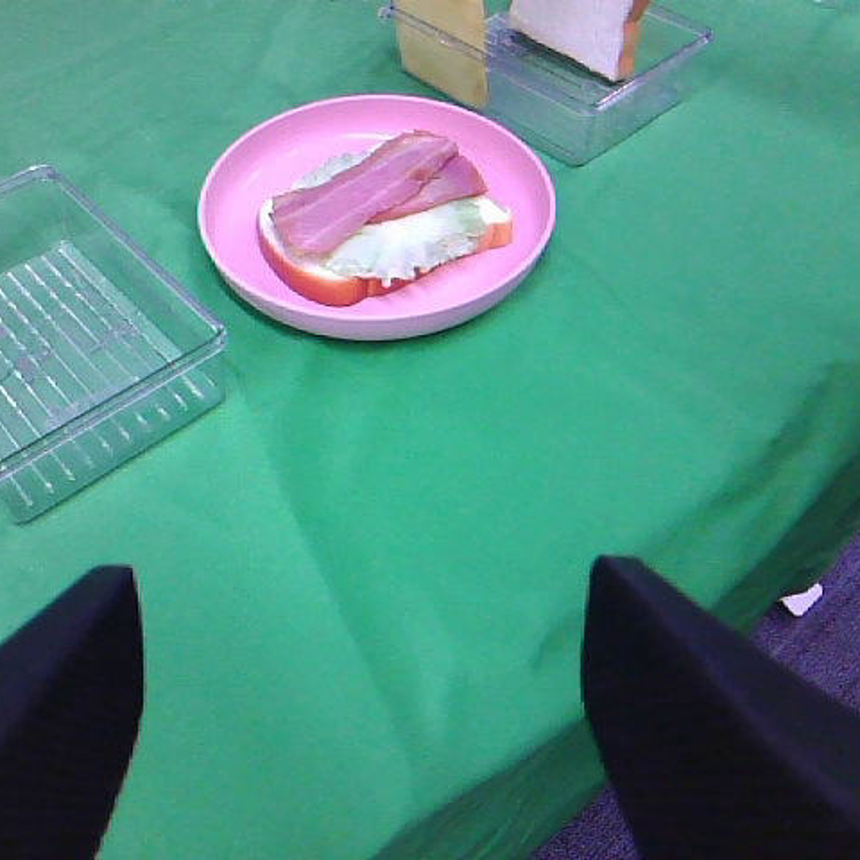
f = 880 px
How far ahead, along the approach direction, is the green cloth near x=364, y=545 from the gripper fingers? 25.3 cm along the approach axis.
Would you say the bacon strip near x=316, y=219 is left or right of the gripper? Looks like left.
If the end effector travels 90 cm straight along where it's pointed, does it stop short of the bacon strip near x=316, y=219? no
